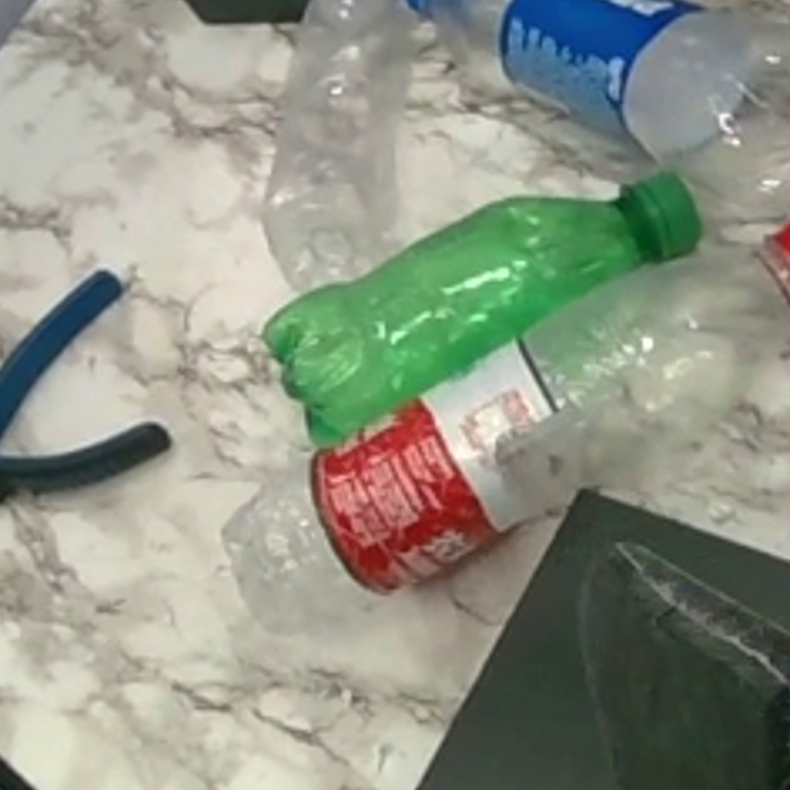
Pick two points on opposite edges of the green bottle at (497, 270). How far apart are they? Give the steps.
Physical size ≈ 15.9 cm
Edges: (286, 387), (674, 174)
Apparent size = √((674 - 286)² + (387 - 174)²) = 443 px
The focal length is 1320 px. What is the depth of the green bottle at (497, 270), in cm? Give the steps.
Distance = focal length · physical size / apparent size = 1320 · 15.9 / 443 = 47.4 cm
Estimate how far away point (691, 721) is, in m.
0.113
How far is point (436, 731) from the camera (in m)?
0.443
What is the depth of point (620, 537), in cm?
41.4
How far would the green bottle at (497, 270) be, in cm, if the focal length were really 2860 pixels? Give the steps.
Distance = focal length · physical size / apparent size = 2860 · 15.9 / 443 = 102.7 cm
